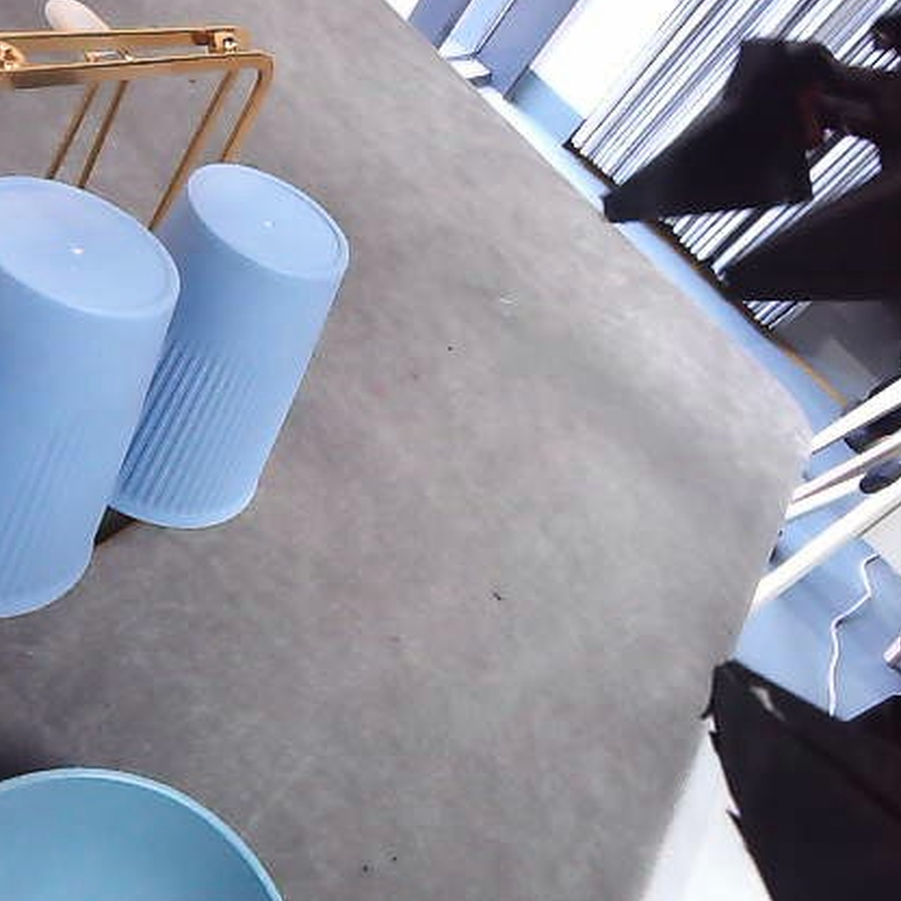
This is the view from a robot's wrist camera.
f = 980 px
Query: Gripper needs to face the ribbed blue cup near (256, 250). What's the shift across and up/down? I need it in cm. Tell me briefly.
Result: 2.7 centimetres left and 2.7 centimetres up should do it.
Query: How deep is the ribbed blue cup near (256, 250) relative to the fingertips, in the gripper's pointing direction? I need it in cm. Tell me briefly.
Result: Still 19.7 centimetres.
